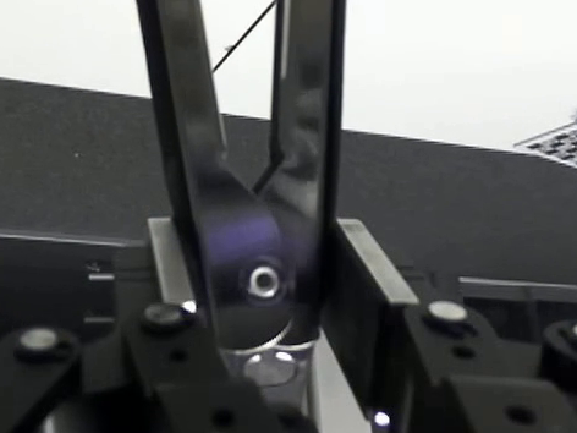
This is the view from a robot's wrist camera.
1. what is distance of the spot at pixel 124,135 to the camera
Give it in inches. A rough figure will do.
117
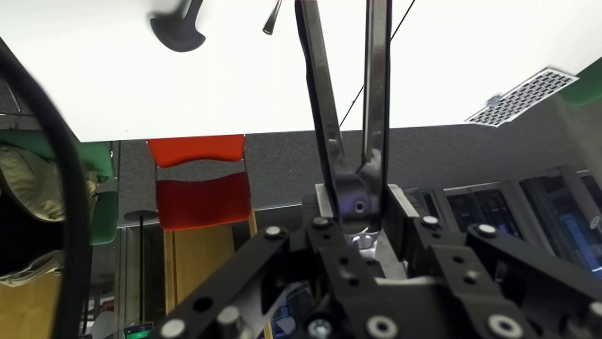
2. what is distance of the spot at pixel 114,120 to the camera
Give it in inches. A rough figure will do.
32
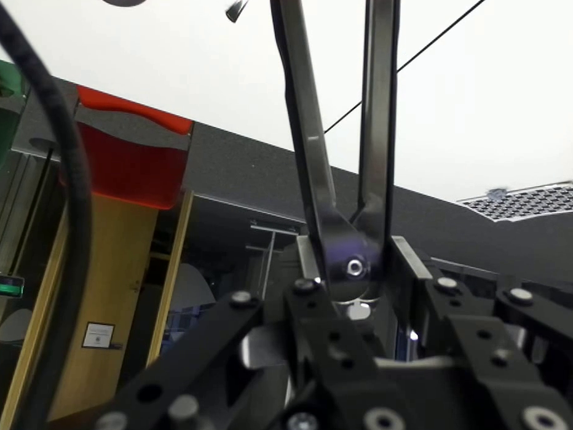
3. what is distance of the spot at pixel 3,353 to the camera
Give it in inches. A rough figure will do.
132
